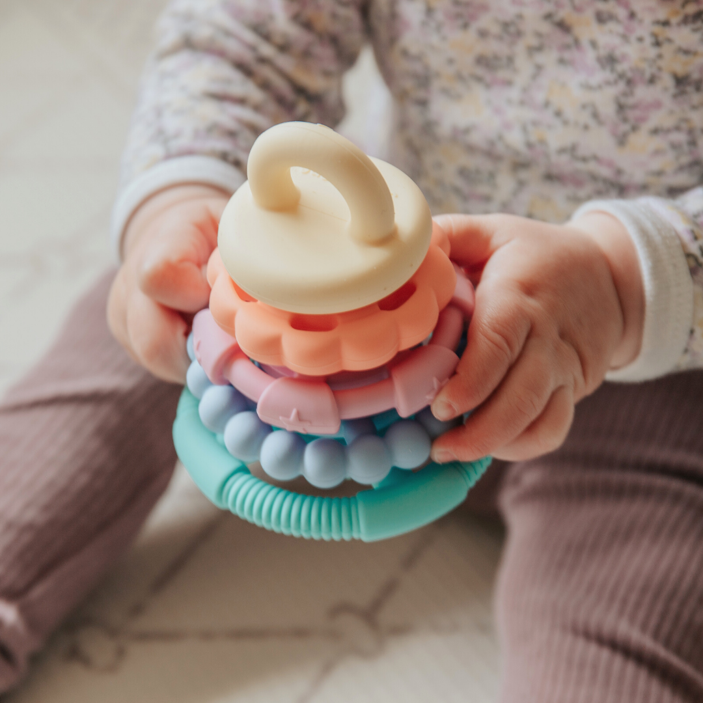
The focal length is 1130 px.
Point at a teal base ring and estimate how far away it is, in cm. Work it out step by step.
Position in the image: (319, 511)
Edges: (187, 469), (451, 509)
Size in pixels = sqrt((451 - 187)^2 + (509 - 469)^2) = 267 px
Real size: about 8.2 cm
Depth = focal length * real size / size in pixels = 1130 * 8.2 / 267 = 34.7 cm
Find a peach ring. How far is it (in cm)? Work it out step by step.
Position in the image: (338, 328)
Edges: (224, 330), (450, 299)
Size in pixels = sqrt((450 - 224)^2 + (330 - 299)^2) = 228 px
Real size: about 6.5 cm
Depth = focal length * real size / size in pixels = 1130 * 6.5 / 228 = 32.2 cm
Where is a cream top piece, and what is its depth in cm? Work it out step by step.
Position in the image: (321, 222)
Edges: (226, 206), (429, 242)
Size in pixels = sqrt((429 - 226)^2 + (242 - 206)^2) = 206 px
Real size: about 5.6 cm
Depth = focal length * real size / size in pixels = 1130 * 5.6 / 206 = 30.7 cm
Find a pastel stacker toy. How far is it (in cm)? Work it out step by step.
Position in the image: (325, 344)
Edges: (325, 128), (325, 538)
Size in pixels = 538 - 128 = 410 px
Real size: about 11.9 cm
Depth = focal length * real size / size in pixels = 1130 * 11.9 / 410 = 32.8 cm
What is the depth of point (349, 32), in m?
0.501
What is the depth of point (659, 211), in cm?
40.3
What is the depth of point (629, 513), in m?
0.455
